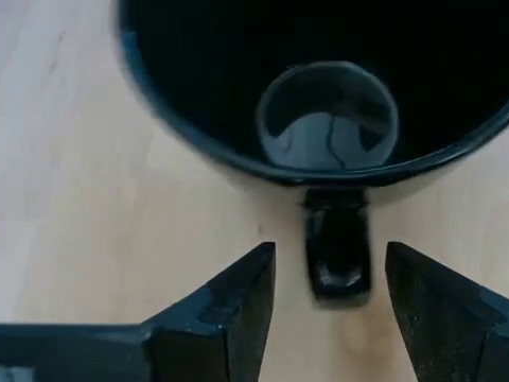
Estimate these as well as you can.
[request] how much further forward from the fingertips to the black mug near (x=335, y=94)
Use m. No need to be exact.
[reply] About 0.08 m.
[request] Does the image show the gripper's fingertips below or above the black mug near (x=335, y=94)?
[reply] Below.
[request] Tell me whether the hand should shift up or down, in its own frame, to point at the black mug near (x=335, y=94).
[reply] Up.
